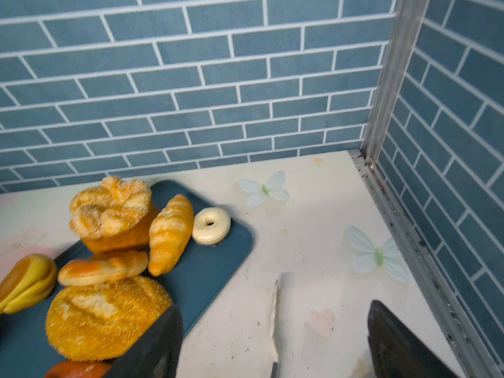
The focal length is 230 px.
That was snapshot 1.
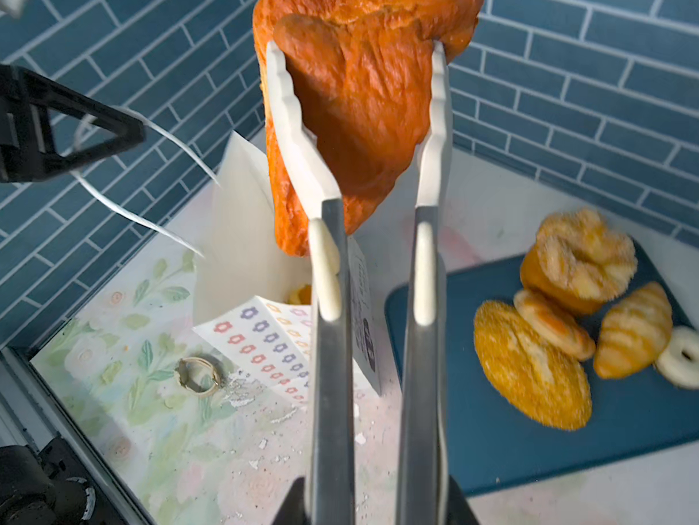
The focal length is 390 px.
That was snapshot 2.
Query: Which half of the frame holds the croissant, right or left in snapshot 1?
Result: left
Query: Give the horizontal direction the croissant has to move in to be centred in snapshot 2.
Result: left
